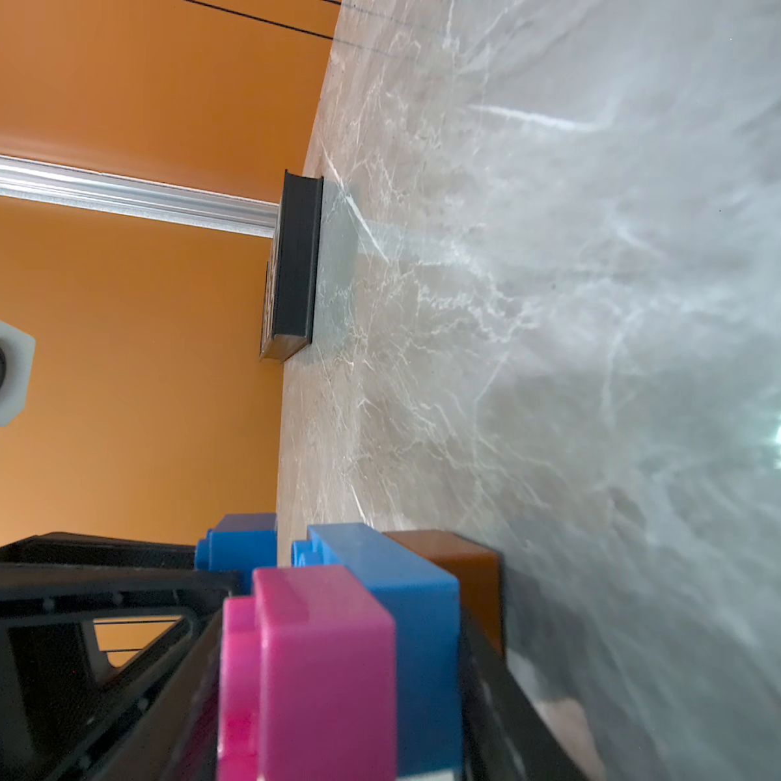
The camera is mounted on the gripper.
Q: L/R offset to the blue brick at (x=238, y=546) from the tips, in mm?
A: About 34 mm to the left.
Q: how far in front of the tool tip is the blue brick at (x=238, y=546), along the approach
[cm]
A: 3.8 cm along the approach axis.
